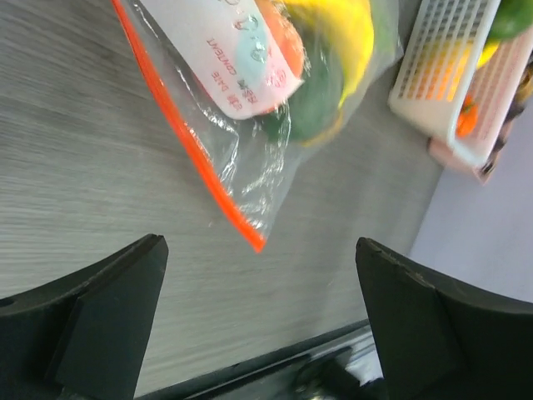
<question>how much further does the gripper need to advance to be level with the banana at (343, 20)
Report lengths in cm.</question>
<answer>About 18.0 cm along the axis.</answer>
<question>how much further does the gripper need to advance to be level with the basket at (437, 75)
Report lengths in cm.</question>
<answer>About 28.4 cm along the axis.</answer>
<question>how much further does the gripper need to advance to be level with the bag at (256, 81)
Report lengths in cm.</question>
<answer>About 10.2 cm along the axis.</answer>
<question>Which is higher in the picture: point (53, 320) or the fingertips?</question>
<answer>The fingertips are higher in the picture.</answer>
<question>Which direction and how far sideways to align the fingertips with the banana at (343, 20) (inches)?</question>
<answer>Just about 2.5 in to the right.</answer>
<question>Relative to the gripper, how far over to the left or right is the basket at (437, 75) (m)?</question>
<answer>0.211 m to the right.</answer>
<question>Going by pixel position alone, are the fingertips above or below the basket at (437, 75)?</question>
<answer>In the photo, the fingertips are below the basket at (437, 75).</answer>
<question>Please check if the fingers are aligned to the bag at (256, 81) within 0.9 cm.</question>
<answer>No</answer>
